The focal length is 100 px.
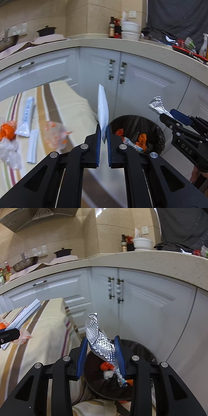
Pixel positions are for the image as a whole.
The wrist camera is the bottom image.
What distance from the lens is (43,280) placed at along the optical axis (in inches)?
24.27

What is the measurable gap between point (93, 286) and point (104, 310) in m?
0.244

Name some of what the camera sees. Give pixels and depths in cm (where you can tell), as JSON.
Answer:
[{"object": "white packet", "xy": [24, 315]}, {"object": "crinkled silver foil wrapper", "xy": [97, 336], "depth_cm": 12.2}, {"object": "bin", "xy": [145, 352], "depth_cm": 35.3}]

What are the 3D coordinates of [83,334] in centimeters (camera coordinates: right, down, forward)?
(-22.1, 24.5, 102.3)

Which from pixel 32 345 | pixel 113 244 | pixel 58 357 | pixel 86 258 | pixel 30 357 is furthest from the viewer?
pixel 86 258

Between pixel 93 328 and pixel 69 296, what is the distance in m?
0.718

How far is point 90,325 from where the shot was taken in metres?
0.131

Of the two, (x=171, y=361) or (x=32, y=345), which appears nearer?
(x=32, y=345)

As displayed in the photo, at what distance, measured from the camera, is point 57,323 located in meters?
0.268

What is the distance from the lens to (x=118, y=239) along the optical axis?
765 millimetres

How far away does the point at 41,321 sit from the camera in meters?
0.274

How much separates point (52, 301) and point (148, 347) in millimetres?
476

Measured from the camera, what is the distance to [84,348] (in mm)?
94

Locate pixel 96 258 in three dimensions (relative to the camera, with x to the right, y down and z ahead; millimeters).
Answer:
(-44, -326, 535)

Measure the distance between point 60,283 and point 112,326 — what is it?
0.515 meters

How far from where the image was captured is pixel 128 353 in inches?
3.37

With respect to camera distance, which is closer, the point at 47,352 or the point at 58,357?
the point at 47,352

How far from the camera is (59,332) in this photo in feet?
0.833
